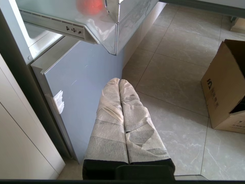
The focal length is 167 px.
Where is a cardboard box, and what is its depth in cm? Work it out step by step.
Position in the image: (223, 89)
Edges: (234, 40), (234, 131)
Size in pixels = 131 - 40 = 91 px
Physical size: about 66.4 cm
Distance = focal length * physical size / size in pixels = 167 * 66.4 / 91 = 121.9 cm
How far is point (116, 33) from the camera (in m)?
0.341
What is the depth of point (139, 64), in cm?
166.6
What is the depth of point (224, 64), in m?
1.174
